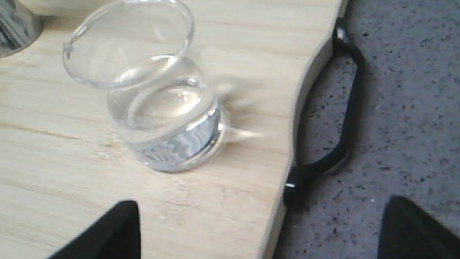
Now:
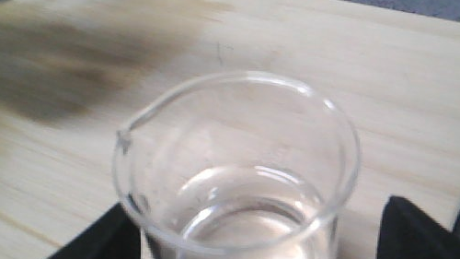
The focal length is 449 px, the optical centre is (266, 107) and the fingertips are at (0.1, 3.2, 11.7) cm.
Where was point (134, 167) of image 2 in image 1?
[78, 65]
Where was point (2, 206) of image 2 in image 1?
[15, 121]
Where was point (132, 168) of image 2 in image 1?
[77, 65]
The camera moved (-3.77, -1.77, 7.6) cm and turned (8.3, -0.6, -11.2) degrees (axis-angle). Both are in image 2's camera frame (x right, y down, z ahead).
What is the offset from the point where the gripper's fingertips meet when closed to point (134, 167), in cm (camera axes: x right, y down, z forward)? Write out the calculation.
Match in image 1: (78, 65)
Lens distortion: small
Corrected for the turn = (78, 65) rotated by (-8.3, 0.6, 11.2) degrees = (90, 95)
Shift in y = 95 − 167 = -72 px
Pixels from centre = 95 − 107 = -12 px
Depth = (focal length × move down − pixels from centre × move ahead) ÷ shift = (449 × (-1.77) − (-12) × 7.6) ÷ (-72) = (-794.73 − (-91.2)) ÷ (-72) = -703.53 ÷ (-72) = 9.8 cm
Right of the camera = (x − centre x) × depth ÷ focal length = (134 − 266) × 9.8 ÷ 449 = -2.9 cm
Down from the camera = (y − centre y) × depth ÷ focal length = (167 − 107) × 9.8 ÷ 449 = 1.3 cm
Offset = (right, down, depth) − fingertips = (-2.9, 1.3, 9.8) − (0.1, 3.2, 11.7) = (-3.0, -1.9, -1.9) cm
If I closed now, would that point be between the fingertips? no
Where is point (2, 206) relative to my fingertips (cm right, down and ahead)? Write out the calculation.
Match in image 1: (15, 121)
Lens distortion: small
Corrected for the turn = (15, 121) rotated by (-8.3, 0.6, 11.2) degrees = (15, 137)
Shift in y = 137 − 206 = -69 px
Pixels from centre = 137 − 107 = 30 px
Depth = (focal length × move down − pixels from centre × move ahead) ÷ shift = (449 × (-1.77) − 30 × 7.6) ÷ (-69) = (-794.73 − 228) ÷ (-69) = -1022.73 ÷ (-69) = 14.8 cm
Right of the camera = (x − centre x) × depth ÷ focal length = (2 − 266) × 14.8 ÷ 449 = -8.7 cm
Down from the camera = (y − centre y) × depth ÷ focal length = (206 − 107) × 14.8 ÷ 449 = 3.3 cm
Offset = (right, down, depth) − fingertips = (-8.7, 3.3, 14.8) − (0.1, 3.2, 11.7) = (-8.8, 0.1, 3.1) cm
If I closed now, would that point be between the fingertips? no
